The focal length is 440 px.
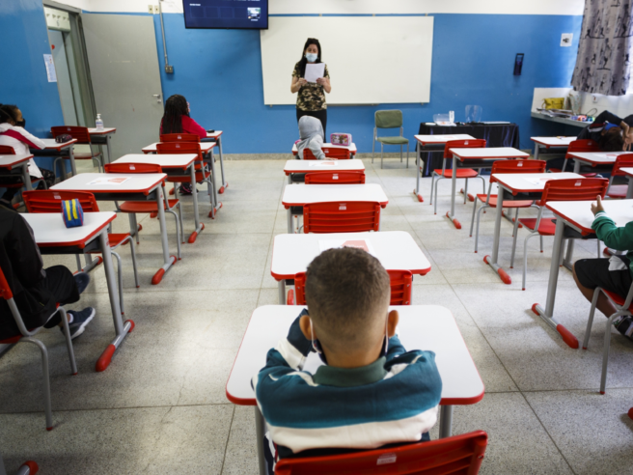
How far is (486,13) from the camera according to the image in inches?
288

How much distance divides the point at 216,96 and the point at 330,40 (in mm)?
2160

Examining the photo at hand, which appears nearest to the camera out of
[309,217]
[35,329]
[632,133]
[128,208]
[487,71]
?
[35,329]

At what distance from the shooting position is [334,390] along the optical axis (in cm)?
86

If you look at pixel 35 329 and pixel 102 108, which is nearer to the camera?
pixel 35 329

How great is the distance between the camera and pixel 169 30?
7.37 meters

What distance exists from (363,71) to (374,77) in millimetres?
223

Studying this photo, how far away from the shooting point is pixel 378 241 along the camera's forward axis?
2094 mm

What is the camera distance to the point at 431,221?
4683mm

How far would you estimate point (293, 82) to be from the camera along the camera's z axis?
5.21 m

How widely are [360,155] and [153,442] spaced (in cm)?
679

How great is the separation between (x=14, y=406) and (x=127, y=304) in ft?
3.36

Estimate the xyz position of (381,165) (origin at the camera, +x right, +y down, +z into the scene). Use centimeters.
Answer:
(108, -118, 723)

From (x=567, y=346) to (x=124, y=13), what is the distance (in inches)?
312

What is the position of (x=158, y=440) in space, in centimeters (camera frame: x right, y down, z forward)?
(-68, 87, 194)

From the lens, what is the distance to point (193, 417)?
81.0 inches

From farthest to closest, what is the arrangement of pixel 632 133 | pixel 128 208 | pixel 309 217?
pixel 632 133
pixel 128 208
pixel 309 217

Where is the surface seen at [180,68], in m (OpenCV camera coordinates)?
(-2.28, -2.85, 7.56)

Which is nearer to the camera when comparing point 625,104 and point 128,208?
point 128,208

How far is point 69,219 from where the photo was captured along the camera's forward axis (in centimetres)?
237

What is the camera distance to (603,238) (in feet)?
6.88

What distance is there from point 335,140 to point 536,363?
294 centimetres

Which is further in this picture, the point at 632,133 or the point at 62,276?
the point at 632,133
